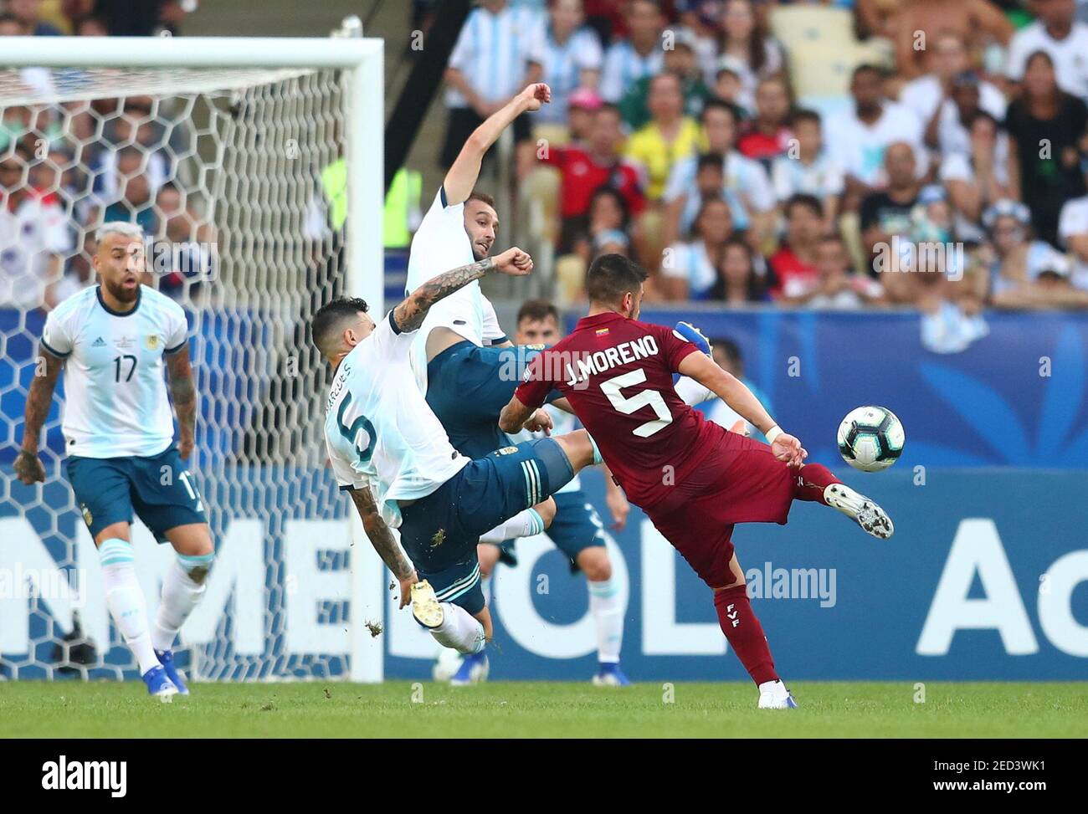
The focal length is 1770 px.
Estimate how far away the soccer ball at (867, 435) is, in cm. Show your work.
Edges: (836, 438), (905, 438)
Real size: about 29.5 cm
Apparent size = 905 - 836 = 69 px
Depth = focal length * real size / apparent size = 1770 * 29.5 / 69 = 756.7 cm
